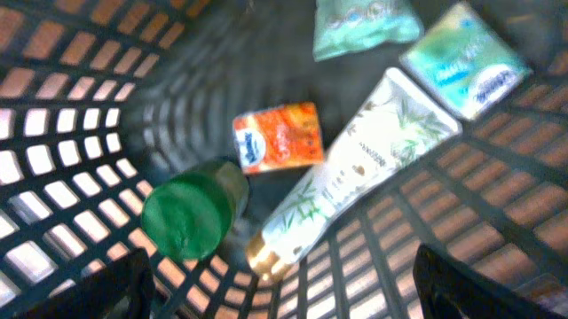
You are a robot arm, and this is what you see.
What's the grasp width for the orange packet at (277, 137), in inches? I'd say 2.1 inches.
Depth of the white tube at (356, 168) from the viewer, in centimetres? That's 23.5 centimetres.
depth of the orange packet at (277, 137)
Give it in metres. I'd say 0.253 metres.
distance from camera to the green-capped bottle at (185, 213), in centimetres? Approximately 21.2 centimetres.
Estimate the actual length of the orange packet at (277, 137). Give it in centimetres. It's about 7.9 centimetres long.
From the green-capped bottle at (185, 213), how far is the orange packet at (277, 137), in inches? Estimated: 3.8 inches.
